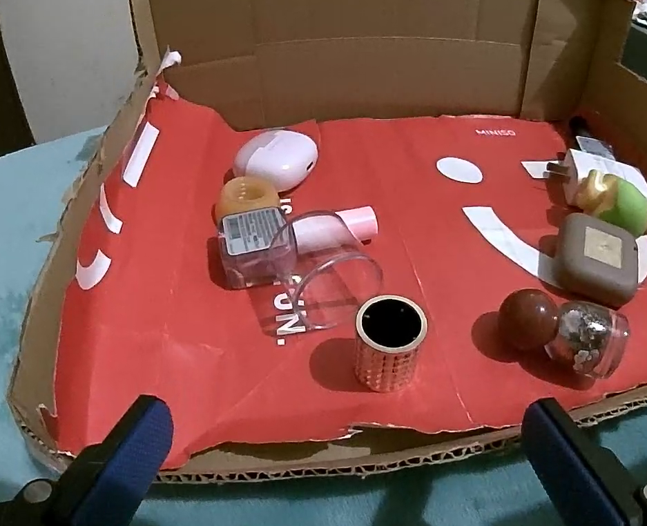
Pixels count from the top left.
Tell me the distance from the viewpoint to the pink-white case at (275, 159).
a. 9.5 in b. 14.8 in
a
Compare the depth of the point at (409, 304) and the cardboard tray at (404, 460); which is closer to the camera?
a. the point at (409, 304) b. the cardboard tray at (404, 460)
b
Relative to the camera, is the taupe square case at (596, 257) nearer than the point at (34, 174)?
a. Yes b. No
a
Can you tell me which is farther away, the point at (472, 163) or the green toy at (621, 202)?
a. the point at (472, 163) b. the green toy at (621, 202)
a
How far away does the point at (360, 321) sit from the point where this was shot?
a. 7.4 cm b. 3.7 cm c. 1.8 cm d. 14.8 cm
d
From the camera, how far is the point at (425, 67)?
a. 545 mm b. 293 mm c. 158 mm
b
